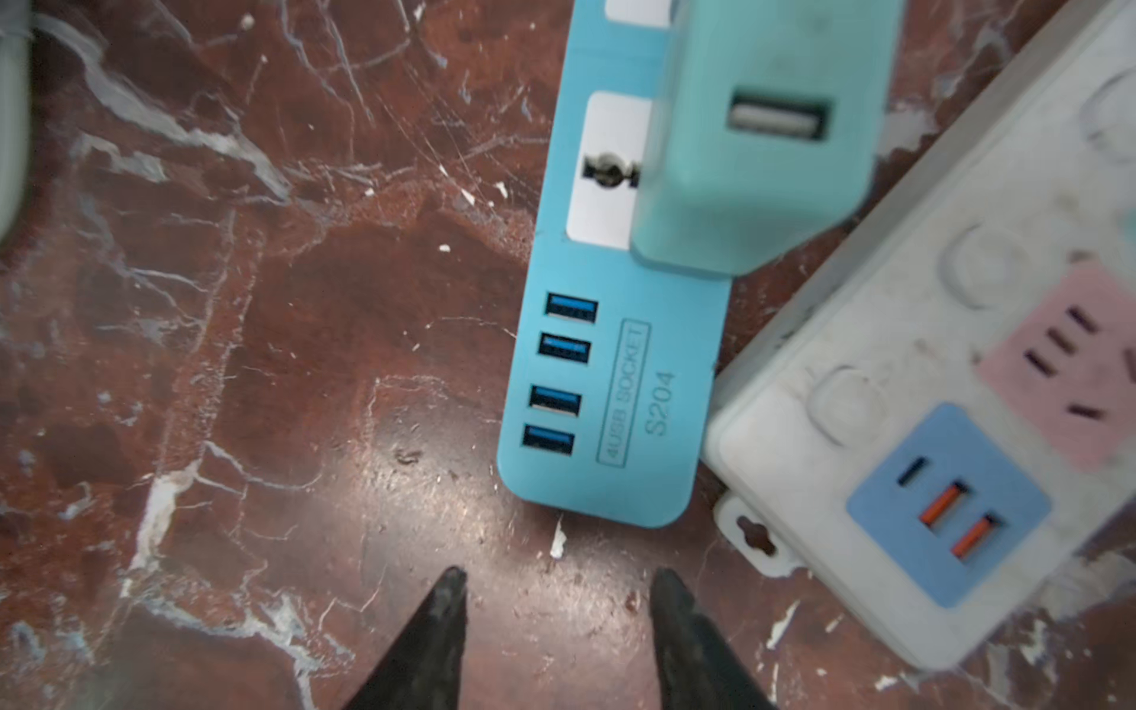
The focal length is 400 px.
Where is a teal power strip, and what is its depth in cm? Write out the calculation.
Position in the image: (615, 399)
Endpoints: (533, 247), (730, 282)
Size in pixels = √((730 − 533)² + (282 − 247)²) = 200 px
Actual size ≈ 4.7 cm
Distance = focal length × actual size ÷ size in pixels = 400 × 4.7 ÷ 200 = 9.4 cm
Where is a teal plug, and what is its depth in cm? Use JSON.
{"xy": [756, 135], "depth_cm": 5.0}
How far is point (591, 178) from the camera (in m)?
0.097
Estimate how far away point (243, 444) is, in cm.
13.9
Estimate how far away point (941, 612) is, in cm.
9.5
